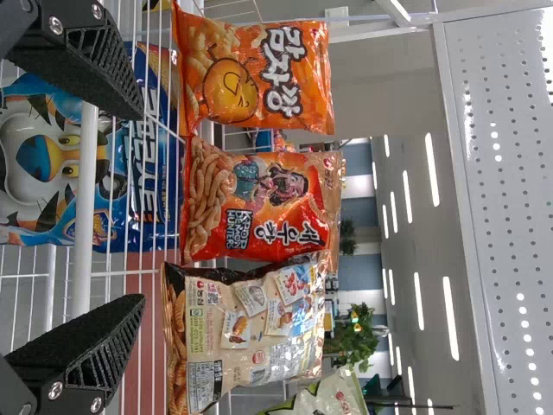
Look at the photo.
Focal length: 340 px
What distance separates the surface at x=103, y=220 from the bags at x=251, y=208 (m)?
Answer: 0.181 metres
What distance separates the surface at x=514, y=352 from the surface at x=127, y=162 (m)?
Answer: 0.520 metres
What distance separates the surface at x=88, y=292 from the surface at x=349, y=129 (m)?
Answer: 2.057 metres
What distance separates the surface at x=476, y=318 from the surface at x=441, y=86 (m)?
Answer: 0.308 metres
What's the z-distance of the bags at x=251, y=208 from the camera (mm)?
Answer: 420 millimetres
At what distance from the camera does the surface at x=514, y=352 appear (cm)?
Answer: 40.1 centimetres
